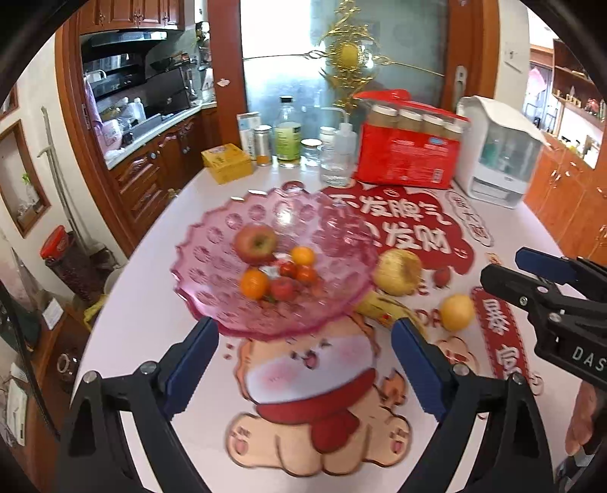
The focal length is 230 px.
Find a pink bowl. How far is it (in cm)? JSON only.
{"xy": [207, 269], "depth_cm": 31.6}
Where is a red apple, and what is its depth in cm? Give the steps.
Pixel: (256, 242)
Edge pixels: (233, 240), (275, 248)
Apparent size = sqrt((275 - 233)**2 + (248 - 240)**2) = 43 px
Real size ~ 6.2 cm
Distance from the camera = focal length * real size / apparent size = 230 * 6.2 / 43 = 33.2 cm
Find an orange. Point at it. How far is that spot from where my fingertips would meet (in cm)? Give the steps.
Where the fingertips would meet: at (301, 318), depth ~ 13.1 cm
Orange: at (253, 283), depth ~ 29.7 cm
Ahead = object depth - fingertip depth = 29.7 - 13.1 = 16.6 cm
Right of the fingertips ~ -6.2 cm
Down from the fingertips ~ -0.1 cm
Total distance = sqrt(ahead**2 + right**2 + down**2) = sqrt(16.6**2 + (-6.2)**2 + (-0.1)**2) = 17.7 cm
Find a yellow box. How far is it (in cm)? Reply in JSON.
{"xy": [228, 163], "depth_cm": 53.9}
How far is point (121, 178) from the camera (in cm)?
94.5
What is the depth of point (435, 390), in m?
0.064
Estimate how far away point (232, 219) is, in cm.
37.4
